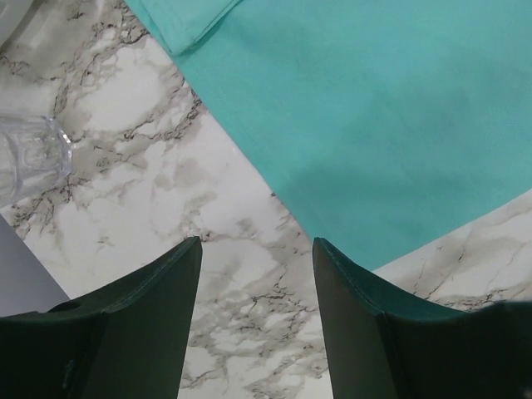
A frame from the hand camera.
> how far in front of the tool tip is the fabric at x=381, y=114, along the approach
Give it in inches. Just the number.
3.7
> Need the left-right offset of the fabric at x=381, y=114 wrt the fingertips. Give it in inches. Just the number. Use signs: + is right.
3.1
